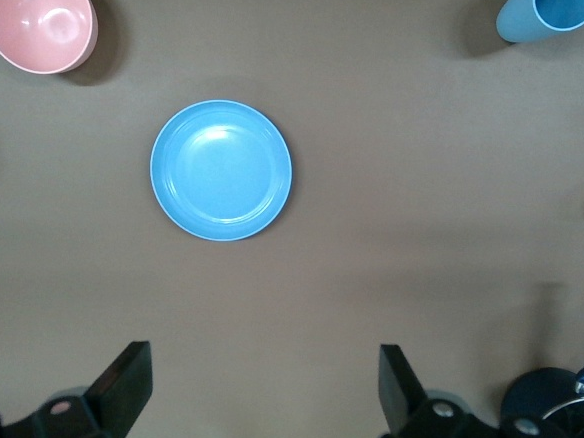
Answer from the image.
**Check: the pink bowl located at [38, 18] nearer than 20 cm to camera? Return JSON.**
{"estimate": false}

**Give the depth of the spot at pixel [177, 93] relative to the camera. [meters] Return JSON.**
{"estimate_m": 0.545}

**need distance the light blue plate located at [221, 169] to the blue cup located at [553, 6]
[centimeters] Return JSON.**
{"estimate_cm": 49.5}

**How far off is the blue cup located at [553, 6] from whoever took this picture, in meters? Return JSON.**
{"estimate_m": 0.496}

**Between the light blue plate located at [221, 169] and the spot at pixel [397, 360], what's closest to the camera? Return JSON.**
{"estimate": "spot at pixel [397, 360]"}

